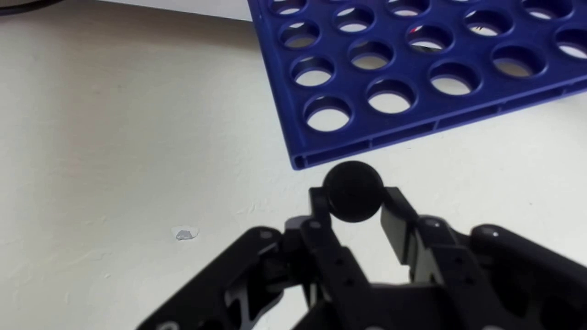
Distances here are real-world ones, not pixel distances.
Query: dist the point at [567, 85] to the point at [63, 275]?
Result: My estimate is 32.6 cm.
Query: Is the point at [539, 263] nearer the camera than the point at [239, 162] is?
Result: Yes.
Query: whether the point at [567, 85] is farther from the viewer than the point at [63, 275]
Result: No.
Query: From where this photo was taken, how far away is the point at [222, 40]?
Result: It's about 39.4 cm away.
